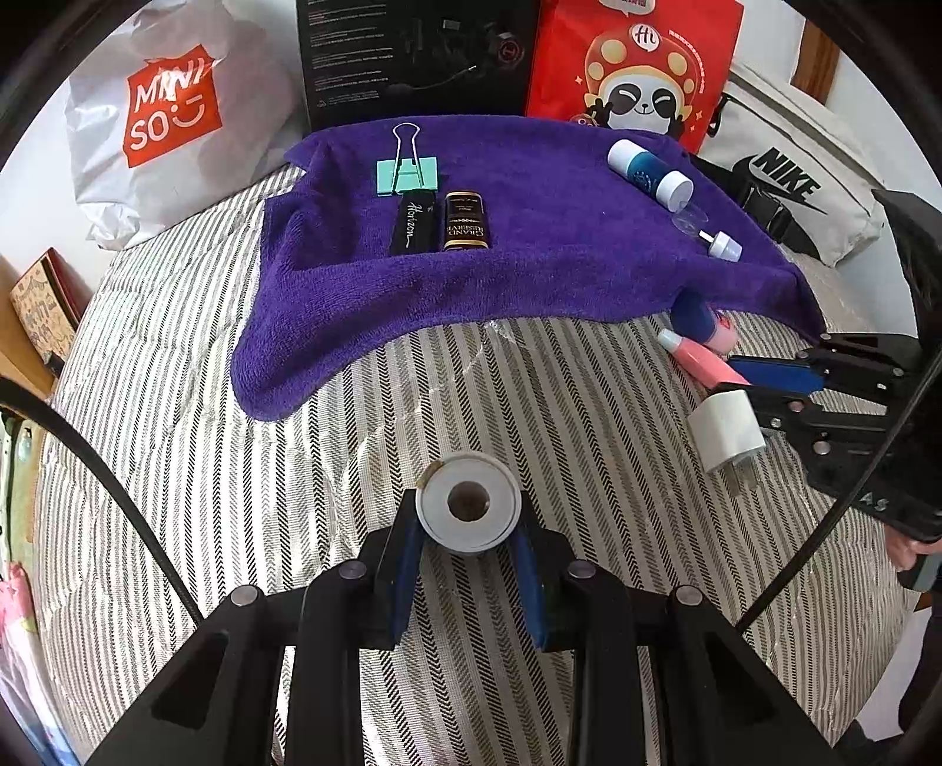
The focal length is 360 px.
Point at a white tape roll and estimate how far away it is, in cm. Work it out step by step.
Location: (465, 495)
Edges: (419, 519), (518, 486)
Size in the image = sqrt((518 - 419)^2 + (519 - 486)^2) = 104 px
Actual size: about 3.0 cm
Distance = focal length * actual size / size in the image = 360 * 3.0 / 104 = 10.4 cm
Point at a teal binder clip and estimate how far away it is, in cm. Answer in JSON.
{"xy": [397, 177], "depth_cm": 20.3}
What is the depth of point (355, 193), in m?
0.208
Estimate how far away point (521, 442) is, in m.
0.139
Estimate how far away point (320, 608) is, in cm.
6.2
